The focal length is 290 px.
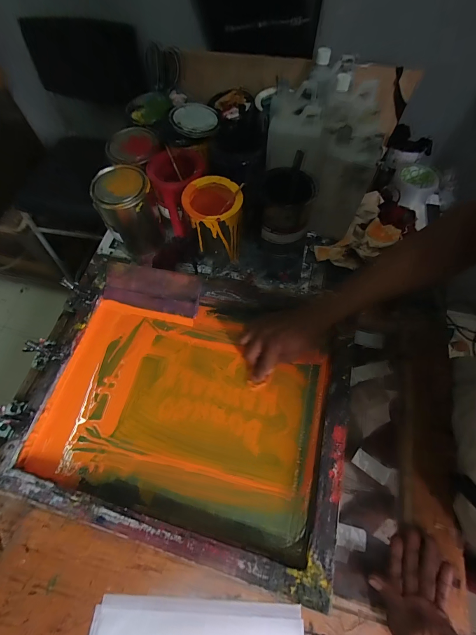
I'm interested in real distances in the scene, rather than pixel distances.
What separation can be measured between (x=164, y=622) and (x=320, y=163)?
733mm

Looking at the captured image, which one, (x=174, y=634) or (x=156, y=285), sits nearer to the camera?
(x=174, y=634)

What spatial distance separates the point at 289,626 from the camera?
1.262ft

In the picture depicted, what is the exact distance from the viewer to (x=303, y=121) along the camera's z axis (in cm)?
53.2

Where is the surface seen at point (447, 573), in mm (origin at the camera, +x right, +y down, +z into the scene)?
(282, 345, 393)

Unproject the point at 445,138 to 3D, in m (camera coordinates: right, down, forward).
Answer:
(0.554, -0.476, 0.779)

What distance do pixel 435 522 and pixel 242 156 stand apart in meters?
0.69

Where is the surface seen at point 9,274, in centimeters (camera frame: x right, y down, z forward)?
(-106.8, -19.9, 136.2)

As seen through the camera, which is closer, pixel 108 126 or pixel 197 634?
pixel 197 634

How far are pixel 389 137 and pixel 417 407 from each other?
25.82 inches

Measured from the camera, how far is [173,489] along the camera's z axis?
17.10 inches

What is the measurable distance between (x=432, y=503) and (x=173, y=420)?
1.363ft

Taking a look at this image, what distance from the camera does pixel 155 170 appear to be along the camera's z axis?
0.60 m

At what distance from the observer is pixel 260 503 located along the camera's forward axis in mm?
417

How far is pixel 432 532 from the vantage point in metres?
0.42

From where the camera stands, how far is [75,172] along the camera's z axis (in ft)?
3.29

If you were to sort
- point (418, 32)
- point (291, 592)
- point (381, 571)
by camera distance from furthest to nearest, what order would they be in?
point (418, 32) > point (381, 571) > point (291, 592)

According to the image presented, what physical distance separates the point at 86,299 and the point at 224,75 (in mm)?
597

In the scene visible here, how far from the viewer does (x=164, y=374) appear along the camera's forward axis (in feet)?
1.69

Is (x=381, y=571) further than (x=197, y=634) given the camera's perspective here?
Yes

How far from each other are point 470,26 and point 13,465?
1465 mm

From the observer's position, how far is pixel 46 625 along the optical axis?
393mm

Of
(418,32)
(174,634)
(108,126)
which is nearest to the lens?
(174,634)
